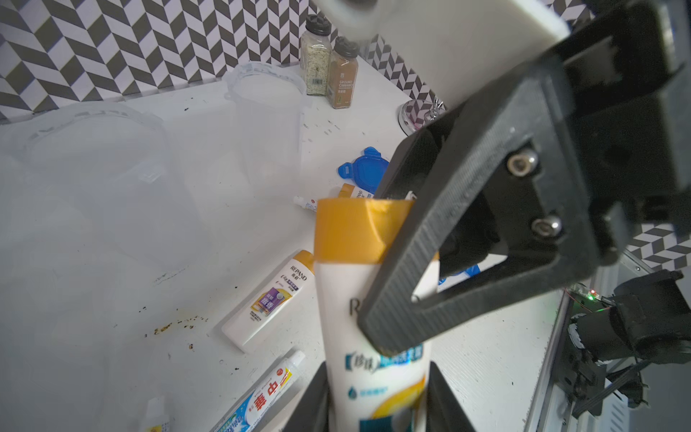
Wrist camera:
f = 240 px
Give me the depth of the point at (x=335, y=54). Report lengths in inches. Answer: 17.9
Quick one: depth of the point at (x=470, y=307)? Report lengths in inches. Answer: 2.9
Find the depth of the point at (x=80, y=37). Report lengths in inches. Answer: 13.1
What distance separates the point at (x=117, y=355) from the camera? Report lengths in inches. Answer: 8.8
Can you tell how far the point at (x=586, y=412) is from the camera? Report lengths in inches. Answer: 12.6
Estimate how far the point at (x=586, y=412) lies from the point at (x=117, y=355) in the physical scene. Report lengths in inches. Answer: 21.5
Which one's further back, the point at (x=236, y=292) or the point at (x=556, y=398)? Answer: point at (x=556, y=398)
distance the point at (x=470, y=307) and the point at (x=335, y=54)
Report lengths in inches. Answer: 20.1
